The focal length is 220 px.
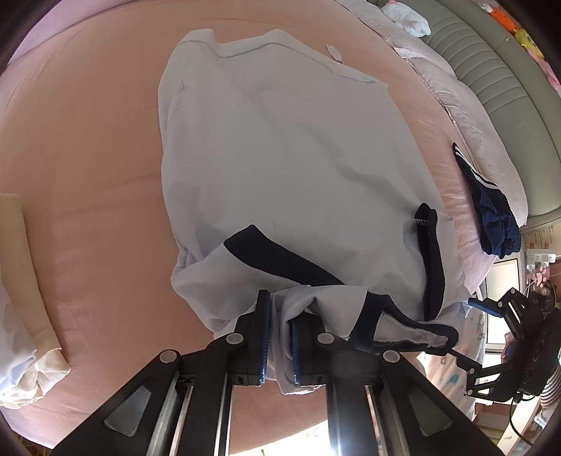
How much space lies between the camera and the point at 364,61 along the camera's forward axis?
31.3 centimetres

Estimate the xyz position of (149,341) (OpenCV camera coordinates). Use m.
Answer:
(-0.091, 0.073, 0.122)

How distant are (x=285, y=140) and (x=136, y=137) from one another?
0.459 ft

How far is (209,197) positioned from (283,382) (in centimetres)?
12.4

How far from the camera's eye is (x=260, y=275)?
0.403ft

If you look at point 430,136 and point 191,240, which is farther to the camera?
point 430,136

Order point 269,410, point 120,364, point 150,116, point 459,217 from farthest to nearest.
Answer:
point 459,217 > point 150,116 > point 269,410 > point 120,364

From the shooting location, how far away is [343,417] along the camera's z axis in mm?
39

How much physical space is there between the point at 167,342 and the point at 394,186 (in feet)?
0.824

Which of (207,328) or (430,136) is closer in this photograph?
(207,328)

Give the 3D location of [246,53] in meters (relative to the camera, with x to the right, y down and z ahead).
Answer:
(-0.039, -0.233, 0.196)

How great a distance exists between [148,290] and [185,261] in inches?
1.45

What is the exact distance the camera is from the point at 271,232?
15.3cm

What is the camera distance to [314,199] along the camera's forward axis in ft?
0.563

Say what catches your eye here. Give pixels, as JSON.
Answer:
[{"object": "pale crumpled cloth", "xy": [25, 354]}]

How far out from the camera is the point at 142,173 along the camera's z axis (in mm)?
148

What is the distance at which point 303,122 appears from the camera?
0.620 ft

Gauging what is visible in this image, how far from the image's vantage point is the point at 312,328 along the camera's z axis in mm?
83
